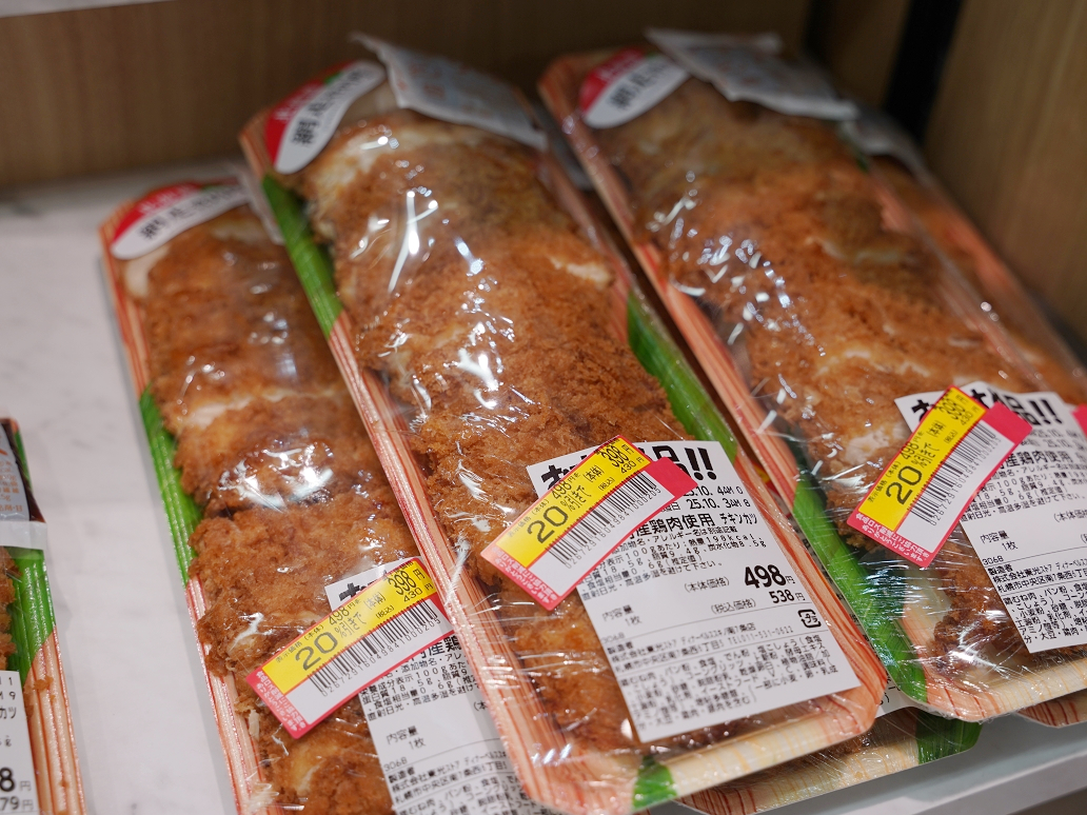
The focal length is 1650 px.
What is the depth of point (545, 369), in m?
0.479
